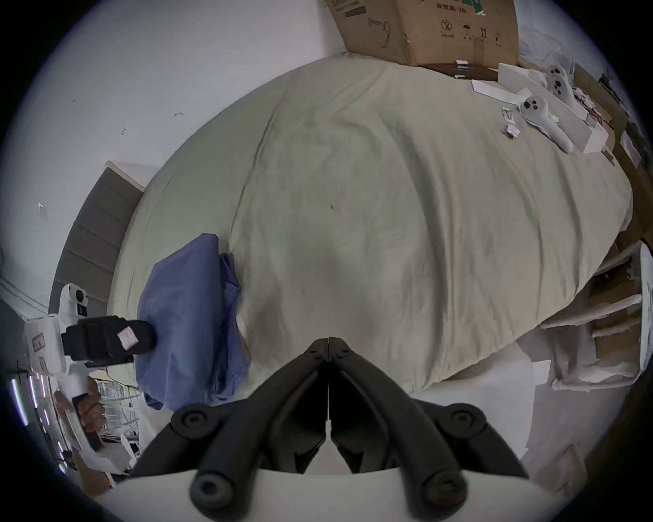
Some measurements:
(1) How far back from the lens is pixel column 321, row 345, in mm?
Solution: 96
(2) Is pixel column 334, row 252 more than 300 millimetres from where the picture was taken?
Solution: no
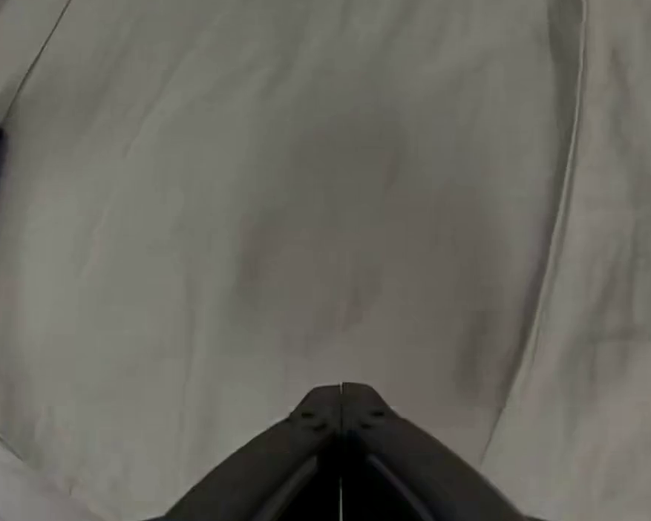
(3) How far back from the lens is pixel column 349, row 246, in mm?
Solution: 167
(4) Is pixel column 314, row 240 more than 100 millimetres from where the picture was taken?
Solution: yes
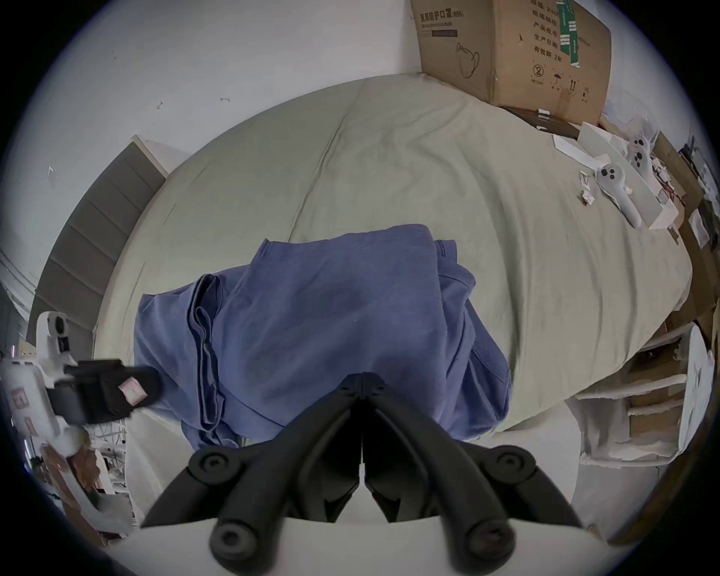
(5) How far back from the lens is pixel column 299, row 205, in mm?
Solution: 261
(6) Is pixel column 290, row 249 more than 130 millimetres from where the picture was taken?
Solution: yes
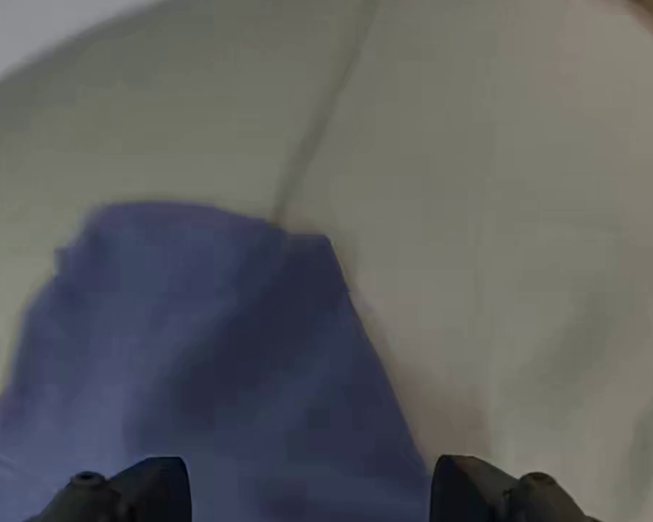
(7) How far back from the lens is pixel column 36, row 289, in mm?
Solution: 203
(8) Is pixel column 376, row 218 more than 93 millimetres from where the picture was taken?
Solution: yes
